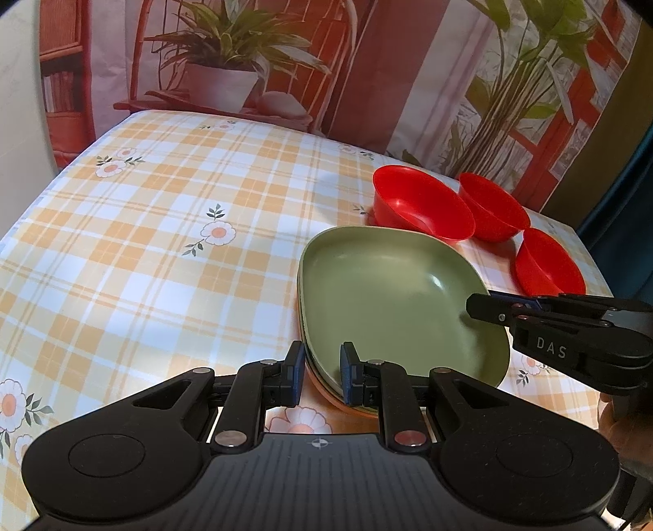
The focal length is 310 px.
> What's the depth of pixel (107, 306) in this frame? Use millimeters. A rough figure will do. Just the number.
170
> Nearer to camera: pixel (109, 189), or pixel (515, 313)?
pixel (515, 313)
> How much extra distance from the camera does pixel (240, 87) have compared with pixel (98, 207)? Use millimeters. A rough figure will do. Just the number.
202
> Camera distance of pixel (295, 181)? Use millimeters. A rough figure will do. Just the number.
309
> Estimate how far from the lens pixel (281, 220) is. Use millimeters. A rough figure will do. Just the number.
263
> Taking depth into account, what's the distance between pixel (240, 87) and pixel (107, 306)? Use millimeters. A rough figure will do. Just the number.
411
